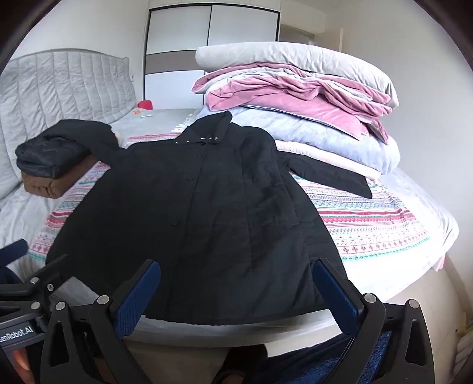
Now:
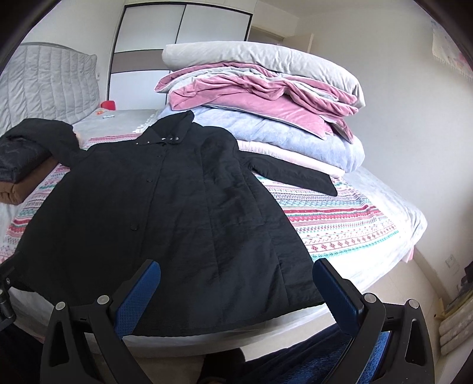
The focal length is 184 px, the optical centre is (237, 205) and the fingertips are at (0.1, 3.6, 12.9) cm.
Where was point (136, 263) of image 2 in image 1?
[177, 257]
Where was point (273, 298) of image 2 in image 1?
[300, 295]
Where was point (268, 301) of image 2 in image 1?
[296, 298]
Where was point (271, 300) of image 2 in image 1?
[298, 297]
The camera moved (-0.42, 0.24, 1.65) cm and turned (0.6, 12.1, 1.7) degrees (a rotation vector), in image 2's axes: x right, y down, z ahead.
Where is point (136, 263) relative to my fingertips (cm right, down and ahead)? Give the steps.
Same point in image 1: (177, 257)
Lens distortion: too large to triangulate
Estimated depth ≈ 21.7 cm
Right of the camera ≈ -14.0 cm
Down from the camera ≈ 8.1 cm
Offset = (right, down, depth) - fingertips = (-14.0, 8.1, 21.7) - (0.1, 3.6, 12.9) = (-14.1, 4.5, 8.8) cm
Is that point where the fingertips would close? no
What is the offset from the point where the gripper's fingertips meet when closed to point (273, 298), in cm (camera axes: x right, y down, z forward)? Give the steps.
Same point in image 1: (300, 295)
Lens distortion: too large to triangulate
Estimated depth ≈ 22.8 cm
Right of the camera ≈ 4.9 cm
Down from the camera ≈ 12.9 cm
Offset = (right, down, depth) - fingertips = (4.9, 12.9, 22.8) - (0.1, 3.6, 12.9) = (4.8, 9.3, 9.9) cm
Is that point where the fingertips would close? no
